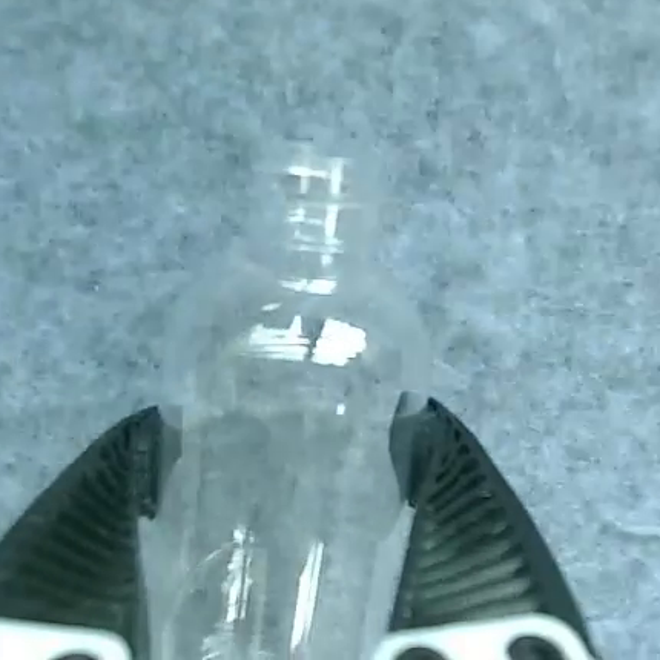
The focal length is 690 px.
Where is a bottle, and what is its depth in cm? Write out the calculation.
Position in the image: (297, 352)
Edge pixels: (176, 396), (393, 413)
Apparent size = √((393 - 176)² + (413 - 396)²) = 218 px
Real size ≈ 4.1 cm
Distance from the camera = focal length × real size / apparent size = 690 × 4.1 / 218 = 13.0 cm
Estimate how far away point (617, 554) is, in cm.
15.2
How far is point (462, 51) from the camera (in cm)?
13.2
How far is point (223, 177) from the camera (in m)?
0.132
